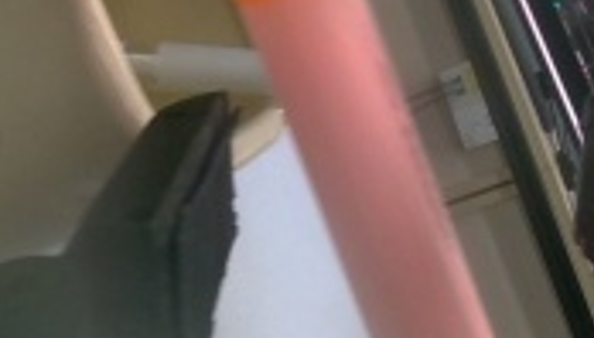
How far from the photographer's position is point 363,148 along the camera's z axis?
0.090 m

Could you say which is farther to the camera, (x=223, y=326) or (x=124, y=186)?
(x=223, y=326)

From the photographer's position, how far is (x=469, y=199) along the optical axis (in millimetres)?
1548

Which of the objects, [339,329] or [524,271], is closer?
[339,329]

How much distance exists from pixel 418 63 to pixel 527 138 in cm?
27.3

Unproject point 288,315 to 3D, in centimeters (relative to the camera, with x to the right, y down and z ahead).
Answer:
(-0.3, 7.4, 38.7)

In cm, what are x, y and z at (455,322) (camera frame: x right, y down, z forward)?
(2.0, 1.9, 9.5)

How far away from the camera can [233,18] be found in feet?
0.611

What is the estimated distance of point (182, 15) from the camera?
0.190 metres

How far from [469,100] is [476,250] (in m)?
0.316

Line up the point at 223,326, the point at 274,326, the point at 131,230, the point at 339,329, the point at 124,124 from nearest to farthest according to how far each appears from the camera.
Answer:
the point at 131,230, the point at 124,124, the point at 223,326, the point at 274,326, the point at 339,329

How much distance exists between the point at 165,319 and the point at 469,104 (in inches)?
58.58

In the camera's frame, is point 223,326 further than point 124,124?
Yes

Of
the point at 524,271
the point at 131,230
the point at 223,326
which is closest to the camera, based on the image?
the point at 131,230

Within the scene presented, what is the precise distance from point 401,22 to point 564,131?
554 mm

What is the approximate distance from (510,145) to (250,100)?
4.387 ft

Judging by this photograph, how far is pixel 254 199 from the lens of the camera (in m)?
0.398

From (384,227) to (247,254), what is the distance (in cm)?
28.3

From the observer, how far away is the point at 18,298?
0.067 metres

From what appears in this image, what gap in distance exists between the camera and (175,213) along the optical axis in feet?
0.241

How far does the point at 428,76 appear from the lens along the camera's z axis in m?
1.532

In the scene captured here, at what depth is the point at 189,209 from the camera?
0.076m

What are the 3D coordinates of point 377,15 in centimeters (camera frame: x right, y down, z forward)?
(17.2, -32.7, 154.8)
